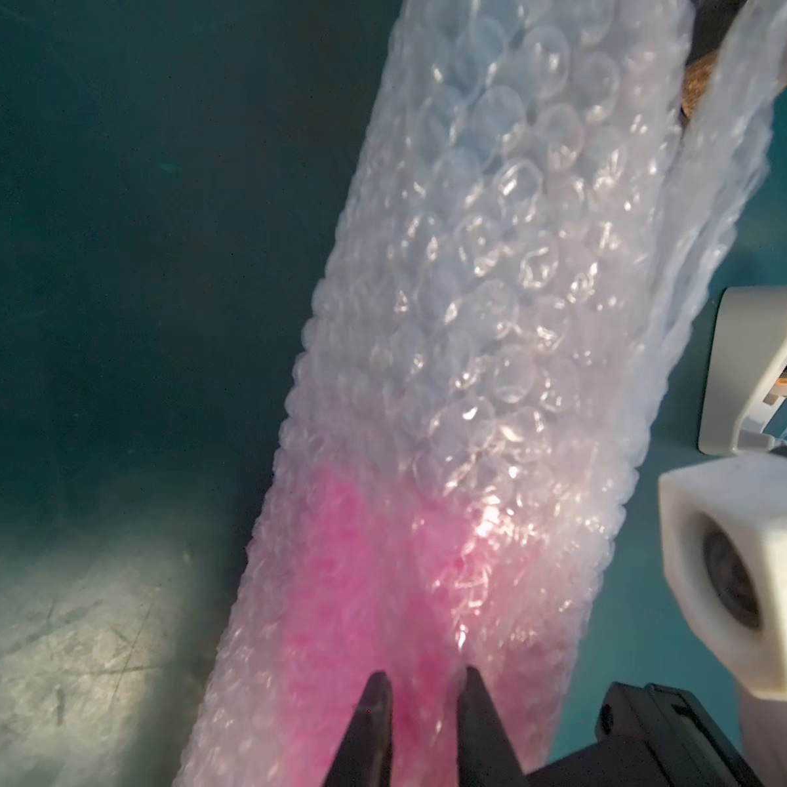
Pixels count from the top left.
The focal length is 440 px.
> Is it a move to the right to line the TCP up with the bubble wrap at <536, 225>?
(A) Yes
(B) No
A
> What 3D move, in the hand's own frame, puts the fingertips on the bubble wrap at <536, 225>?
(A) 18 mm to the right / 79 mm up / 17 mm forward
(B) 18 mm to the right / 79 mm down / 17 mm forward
A
